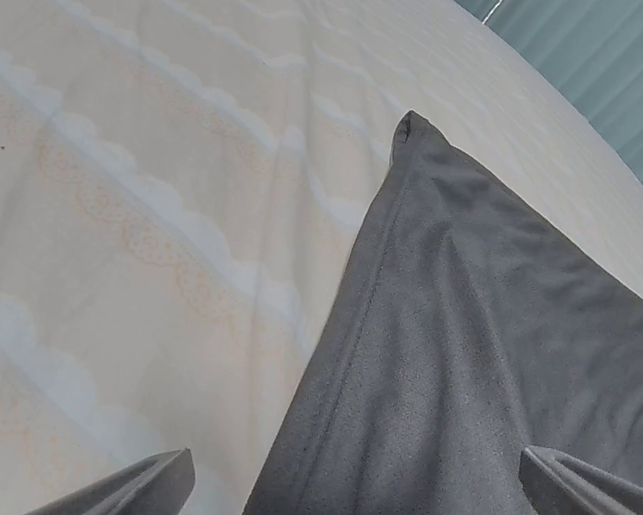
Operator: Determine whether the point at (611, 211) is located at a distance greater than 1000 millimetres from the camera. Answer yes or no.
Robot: No
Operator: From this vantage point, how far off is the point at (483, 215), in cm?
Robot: About 23.9 centimetres from the camera.
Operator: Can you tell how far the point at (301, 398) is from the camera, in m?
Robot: About 0.126 metres.
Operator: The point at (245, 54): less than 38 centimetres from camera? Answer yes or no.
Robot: Yes
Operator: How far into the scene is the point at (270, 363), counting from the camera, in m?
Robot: It's roughly 0.131 metres from the lens.
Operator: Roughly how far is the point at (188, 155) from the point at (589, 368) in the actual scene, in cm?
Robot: About 29.2 centimetres apart.
